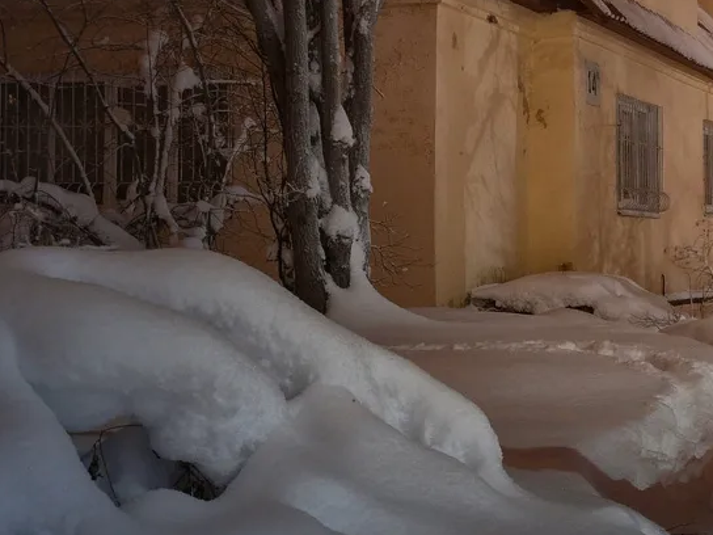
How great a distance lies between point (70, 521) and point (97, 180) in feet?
36.5

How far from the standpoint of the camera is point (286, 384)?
4.21 meters

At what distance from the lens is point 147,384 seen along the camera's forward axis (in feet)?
12.2

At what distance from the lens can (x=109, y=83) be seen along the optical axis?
1372cm

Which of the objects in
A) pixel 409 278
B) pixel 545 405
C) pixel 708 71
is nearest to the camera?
pixel 545 405

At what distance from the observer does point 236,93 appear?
1311cm

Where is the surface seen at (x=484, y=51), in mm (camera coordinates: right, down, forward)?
(1459, -2484, 13640)

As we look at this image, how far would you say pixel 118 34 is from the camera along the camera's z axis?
1415cm

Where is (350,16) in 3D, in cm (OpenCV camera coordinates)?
(-5, -212, 1011)

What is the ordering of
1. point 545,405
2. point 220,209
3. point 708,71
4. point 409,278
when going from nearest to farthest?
point 545,405
point 220,209
point 409,278
point 708,71

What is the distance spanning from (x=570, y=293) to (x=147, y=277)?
9.33 m

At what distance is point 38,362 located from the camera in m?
3.66

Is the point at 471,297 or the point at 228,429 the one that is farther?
the point at 471,297

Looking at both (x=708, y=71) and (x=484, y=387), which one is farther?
(x=708, y=71)

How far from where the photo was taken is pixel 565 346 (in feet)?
31.1

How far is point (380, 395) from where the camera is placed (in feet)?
14.4

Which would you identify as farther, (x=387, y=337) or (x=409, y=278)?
(x=409, y=278)

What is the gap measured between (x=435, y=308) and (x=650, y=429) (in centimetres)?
570

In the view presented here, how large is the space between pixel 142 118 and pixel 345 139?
5.19m

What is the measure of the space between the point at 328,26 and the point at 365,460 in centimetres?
597

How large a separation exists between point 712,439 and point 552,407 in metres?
1.07

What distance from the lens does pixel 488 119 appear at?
13.8 m

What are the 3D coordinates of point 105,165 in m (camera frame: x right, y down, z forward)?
(-2.76, -1.16, 13.98)
